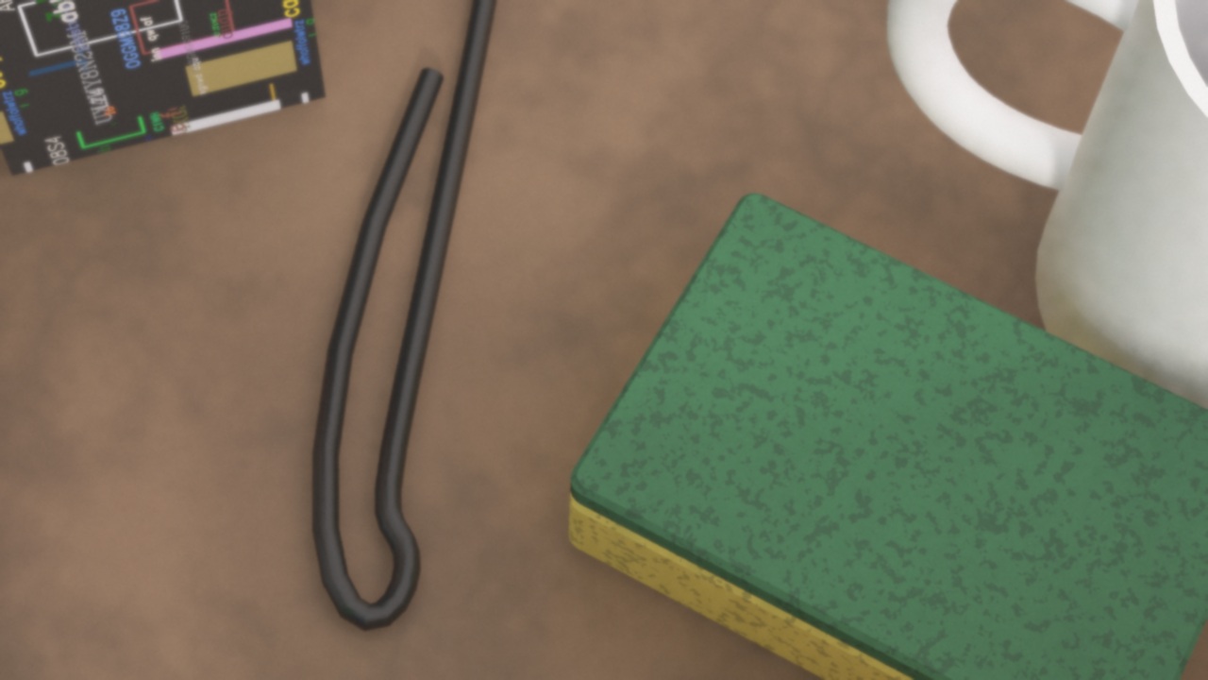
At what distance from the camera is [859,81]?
0.40m

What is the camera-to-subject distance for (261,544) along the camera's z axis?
35.9cm

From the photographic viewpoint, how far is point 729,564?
332 millimetres

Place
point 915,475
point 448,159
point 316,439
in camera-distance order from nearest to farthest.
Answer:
1. point 915,475
2. point 316,439
3. point 448,159

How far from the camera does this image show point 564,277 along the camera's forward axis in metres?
0.38

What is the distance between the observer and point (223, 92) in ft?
1.27

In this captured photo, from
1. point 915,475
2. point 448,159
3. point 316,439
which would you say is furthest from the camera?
point 448,159

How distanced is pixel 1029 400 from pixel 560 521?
7.8 centimetres

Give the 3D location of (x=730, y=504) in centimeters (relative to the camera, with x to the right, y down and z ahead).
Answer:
(1.9, 2.5, 33.7)

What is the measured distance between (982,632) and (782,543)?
0.03m

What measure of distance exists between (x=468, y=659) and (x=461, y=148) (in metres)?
0.09

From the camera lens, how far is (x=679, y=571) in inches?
13.50

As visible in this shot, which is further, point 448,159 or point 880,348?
point 448,159

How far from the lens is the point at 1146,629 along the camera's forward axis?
32.9 centimetres

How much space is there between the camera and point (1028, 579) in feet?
1.09

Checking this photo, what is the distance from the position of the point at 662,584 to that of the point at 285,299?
0.08 meters

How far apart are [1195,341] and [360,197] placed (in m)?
0.14

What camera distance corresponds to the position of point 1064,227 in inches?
14.34

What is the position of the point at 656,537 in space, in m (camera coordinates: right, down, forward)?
(0.008, 0.030, 0.336)

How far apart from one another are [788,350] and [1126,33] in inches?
2.80

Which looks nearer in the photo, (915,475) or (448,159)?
(915,475)

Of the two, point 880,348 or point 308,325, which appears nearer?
point 880,348

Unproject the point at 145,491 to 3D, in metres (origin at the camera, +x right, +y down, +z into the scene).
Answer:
(-0.075, 0.025, 0.362)
